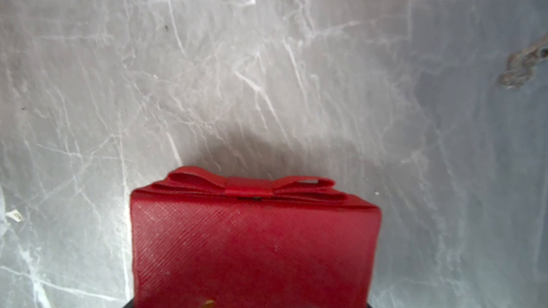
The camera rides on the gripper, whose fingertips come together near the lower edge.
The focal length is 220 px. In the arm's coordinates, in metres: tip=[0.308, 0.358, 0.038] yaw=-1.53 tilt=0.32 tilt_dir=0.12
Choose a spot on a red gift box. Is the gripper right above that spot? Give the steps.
Red gift box: pixel (254, 254)
Where the gripper would land: (247, 306)
Offset right in the picture ≈ 0.002 m
Offset up in the picture ≈ 0.030 m
Picture right, in the arm's axes = (cos(yaw), sin(yaw)) = (cos(-1.53), sin(-1.53)) = (0.041, -0.999)
Picture up, in the arm's axes = (-sin(yaw), cos(yaw)) = (0.999, 0.041)
Move = offset right · picture right + offset up · picture up = 0.002 · (0.041, -0.999) + 0.030 · (0.999, 0.041) = (0.030, -0.001) m
Target = tip + move = (0.308, 0.358) + (0.030, -0.001) = (0.338, 0.357) m
Length of the move = √(0.030² + (-0.001)²) = 0.030 m
Lined up (within 0.02 m)? 0.030 ≥ 0.02, so no
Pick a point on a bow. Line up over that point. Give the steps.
Bow: pixel (214, 184)
Where the gripper would land: (247, 306)
Offset right in the picture ≈ -0.011 m
Offset up in the picture ≈ 0.050 m
Picture right, in the arm's axes = (cos(yaw), sin(yaw)) = (cos(-1.53), sin(-1.53)) = (0.041, -0.999)
Picture up, in the arm's axes = (-sin(yaw), cos(yaw)) = (0.999, 0.041)
Move = offset right · picture right + offset up · picture up = -0.011 · (0.041, -0.999) + 0.050 · (0.999, 0.041) = (0.049, 0.013) m
Target = tip + move = (0.308, 0.358) + (0.049, 0.013) = (0.357, 0.371) m
Length of the move = √(0.049² + 0.013²) = 0.051 m
Lined up to begin with (within 0.02 m)? 0.051 ≥ 0.02, so no
